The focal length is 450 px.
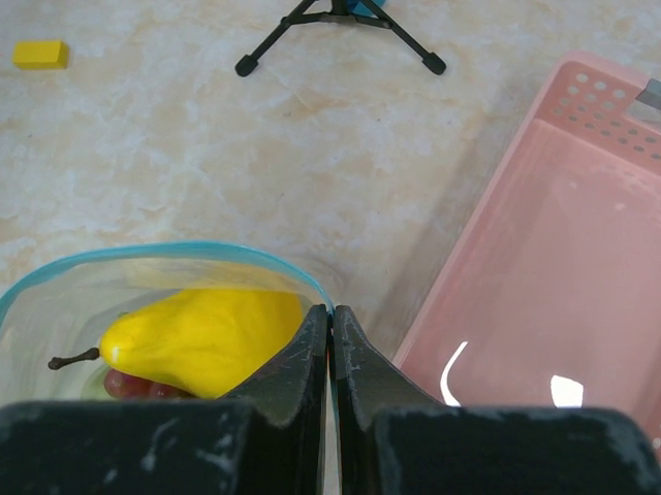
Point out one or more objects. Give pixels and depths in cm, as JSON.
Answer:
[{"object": "pink lattice basket", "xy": [628, 269], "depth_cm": 36.9}]

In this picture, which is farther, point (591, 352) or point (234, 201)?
point (234, 201)

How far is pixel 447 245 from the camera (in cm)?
39.1

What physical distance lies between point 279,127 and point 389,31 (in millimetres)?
146

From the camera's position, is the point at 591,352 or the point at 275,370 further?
the point at 591,352

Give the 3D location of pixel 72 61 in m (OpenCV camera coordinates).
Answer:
(-0.268, -0.194, 0.470)

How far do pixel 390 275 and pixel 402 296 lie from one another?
2.0 cm

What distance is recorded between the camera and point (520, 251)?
382mm

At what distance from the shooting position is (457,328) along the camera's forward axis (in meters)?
0.38

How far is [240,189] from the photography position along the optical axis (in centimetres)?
42.2

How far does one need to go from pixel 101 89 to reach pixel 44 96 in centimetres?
6.1

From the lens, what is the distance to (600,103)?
1.139ft

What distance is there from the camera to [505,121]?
16.09 inches

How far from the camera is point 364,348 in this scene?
0.335 ft

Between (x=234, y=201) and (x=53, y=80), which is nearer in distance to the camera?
(x=234, y=201)

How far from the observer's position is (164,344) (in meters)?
0.18

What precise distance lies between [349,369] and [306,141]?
1.178 feet

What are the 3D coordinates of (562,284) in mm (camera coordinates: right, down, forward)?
(198, 31, 373)
